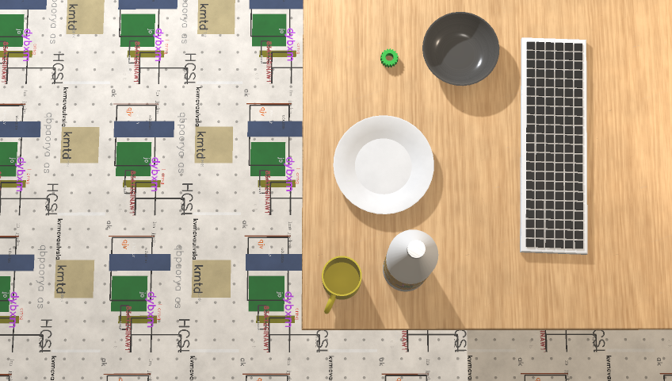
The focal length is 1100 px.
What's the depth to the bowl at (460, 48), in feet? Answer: 7 ft.
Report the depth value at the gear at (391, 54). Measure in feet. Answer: 7 ft.
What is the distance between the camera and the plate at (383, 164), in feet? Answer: 7 ft.
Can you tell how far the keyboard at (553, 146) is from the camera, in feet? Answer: 7 ft.
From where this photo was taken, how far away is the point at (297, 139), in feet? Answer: 10 ft.
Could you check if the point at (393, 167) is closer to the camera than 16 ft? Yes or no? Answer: Yes.
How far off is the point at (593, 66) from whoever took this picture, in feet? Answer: 7 ft.
